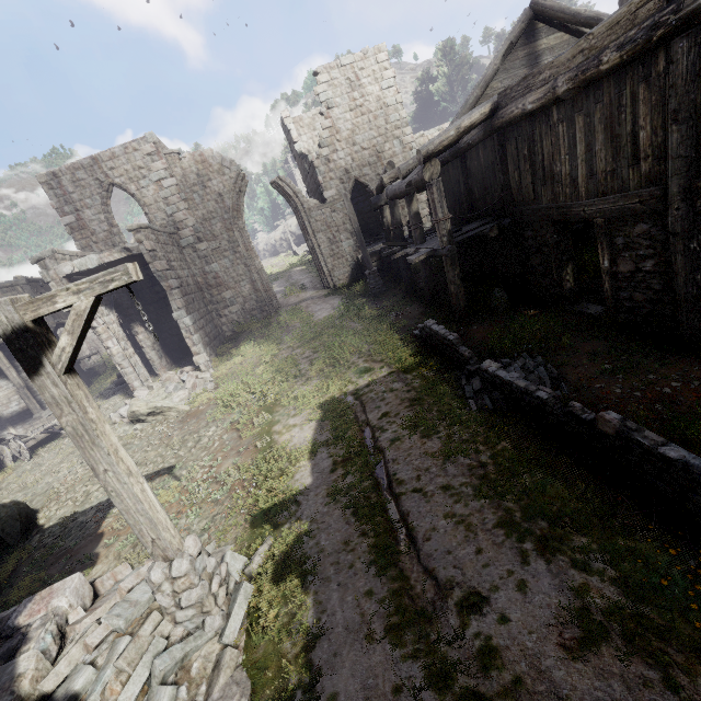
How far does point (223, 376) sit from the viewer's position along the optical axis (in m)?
14.3

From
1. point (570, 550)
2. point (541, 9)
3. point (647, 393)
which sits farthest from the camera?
point (541, 9)

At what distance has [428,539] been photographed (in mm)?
4773

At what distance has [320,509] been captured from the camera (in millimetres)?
5914

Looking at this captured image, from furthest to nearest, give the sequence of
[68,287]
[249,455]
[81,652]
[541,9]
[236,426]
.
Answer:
[541,9]
[236,426]
[249,455]
[81,652]
[68,287]

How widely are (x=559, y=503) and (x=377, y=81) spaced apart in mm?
22269

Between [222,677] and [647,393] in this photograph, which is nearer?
[222,677]

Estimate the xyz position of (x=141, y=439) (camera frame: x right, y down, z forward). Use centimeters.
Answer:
(-693, 296, 1163)

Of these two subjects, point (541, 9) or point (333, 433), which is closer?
point (333, 433)

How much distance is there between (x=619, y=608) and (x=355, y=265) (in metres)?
19.5

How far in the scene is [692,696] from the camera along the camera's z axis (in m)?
2.74

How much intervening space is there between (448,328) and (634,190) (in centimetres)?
541

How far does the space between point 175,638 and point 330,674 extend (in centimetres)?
216

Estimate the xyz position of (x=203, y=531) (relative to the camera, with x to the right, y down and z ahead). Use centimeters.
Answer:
(-280, 344, 665)

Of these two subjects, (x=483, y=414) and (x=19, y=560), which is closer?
(x=483, y=414)

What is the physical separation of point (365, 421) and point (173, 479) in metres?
5.07

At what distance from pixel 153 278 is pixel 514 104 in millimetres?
18131

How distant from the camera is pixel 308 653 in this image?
13.1 feet

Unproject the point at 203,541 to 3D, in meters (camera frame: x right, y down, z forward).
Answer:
(-2.70, 3.50, 6.42)

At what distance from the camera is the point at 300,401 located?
9.52m

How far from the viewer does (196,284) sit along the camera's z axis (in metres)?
18.8

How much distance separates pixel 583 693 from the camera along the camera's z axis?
9.73 ft

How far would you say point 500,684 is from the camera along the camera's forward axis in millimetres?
3225
